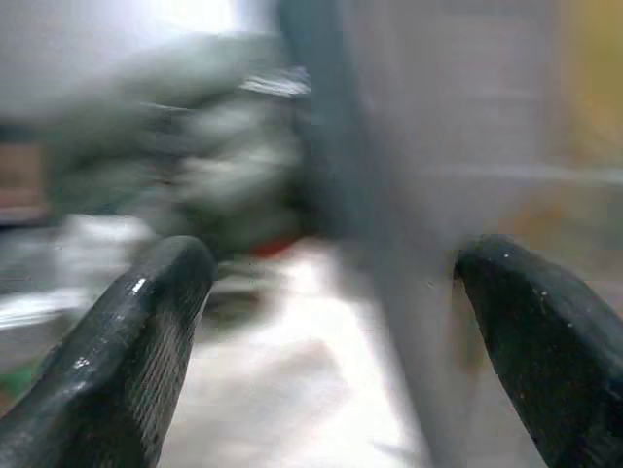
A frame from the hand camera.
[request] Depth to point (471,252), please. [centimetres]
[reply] The distance from the camera to point (471,252) is 9.0 centimetres.
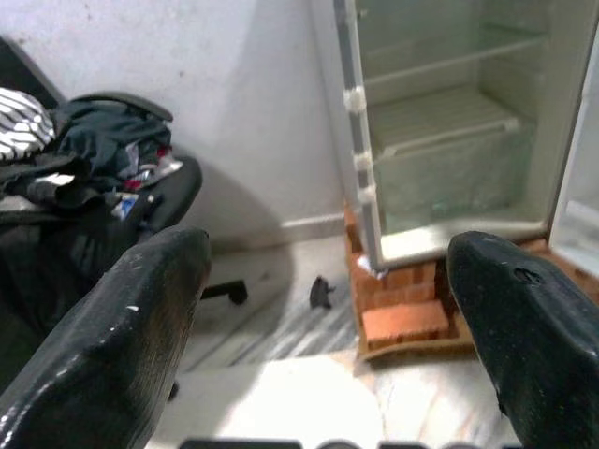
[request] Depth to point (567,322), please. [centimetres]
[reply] The distance from the camera to point (567,322) is 6.0 centimetres.
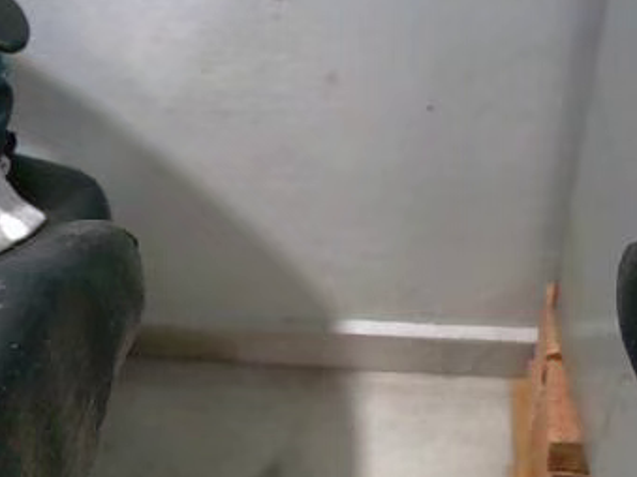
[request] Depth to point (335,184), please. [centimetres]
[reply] The distance from the camera to point (335,184) is 78.0 centimetres.
